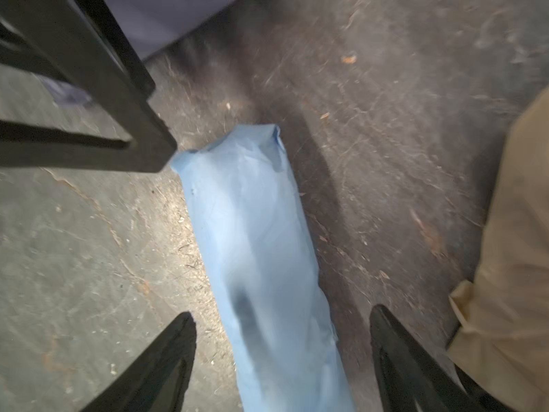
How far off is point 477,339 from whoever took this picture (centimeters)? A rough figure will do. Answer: 14 cm
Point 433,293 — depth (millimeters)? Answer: 160 mm
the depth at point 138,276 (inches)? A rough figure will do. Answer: 7 in
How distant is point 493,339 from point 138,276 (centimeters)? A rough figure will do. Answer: 24 cm
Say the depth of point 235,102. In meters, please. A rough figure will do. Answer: 0.17 m
